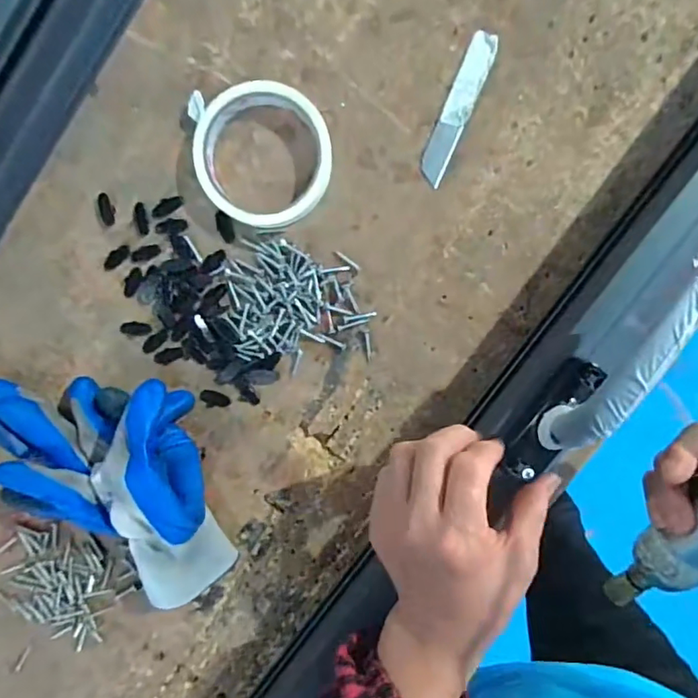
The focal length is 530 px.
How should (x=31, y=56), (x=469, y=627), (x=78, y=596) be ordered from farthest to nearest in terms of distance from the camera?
(x=78, y=596), (x=31, y=56), (x=469, y=627)

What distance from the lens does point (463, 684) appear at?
0.971 ft

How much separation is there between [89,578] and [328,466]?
0.700 feet

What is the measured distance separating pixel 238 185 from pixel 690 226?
30.2cm

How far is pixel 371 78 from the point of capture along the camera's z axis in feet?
1.275

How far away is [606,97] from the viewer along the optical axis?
0.390 metres

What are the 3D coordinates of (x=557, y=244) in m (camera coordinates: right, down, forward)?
(0.155, -0.076, 0.400)

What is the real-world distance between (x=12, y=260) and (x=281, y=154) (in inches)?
8.42

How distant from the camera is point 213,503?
0.406 meters

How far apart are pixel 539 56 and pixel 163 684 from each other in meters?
0.572

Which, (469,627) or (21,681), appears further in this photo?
(21,681)

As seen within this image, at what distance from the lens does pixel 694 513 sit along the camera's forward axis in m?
0.312

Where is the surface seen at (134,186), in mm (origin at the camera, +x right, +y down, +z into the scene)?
(-156, -117, 392)

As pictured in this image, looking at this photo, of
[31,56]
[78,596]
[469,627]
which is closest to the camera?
[469,627]

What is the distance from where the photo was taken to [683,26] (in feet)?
1.268

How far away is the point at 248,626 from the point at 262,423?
0.176 meters

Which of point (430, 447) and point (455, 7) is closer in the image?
point (430, 447)

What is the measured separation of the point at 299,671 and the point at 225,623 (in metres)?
0.080

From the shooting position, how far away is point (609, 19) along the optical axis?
386 millimetres

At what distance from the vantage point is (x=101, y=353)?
15.87 inches

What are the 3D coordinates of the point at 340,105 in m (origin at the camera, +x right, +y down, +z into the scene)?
(-0.006, -0.172, 0.389)

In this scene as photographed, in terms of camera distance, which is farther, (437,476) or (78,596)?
(78,596)

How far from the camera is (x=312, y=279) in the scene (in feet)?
1.291
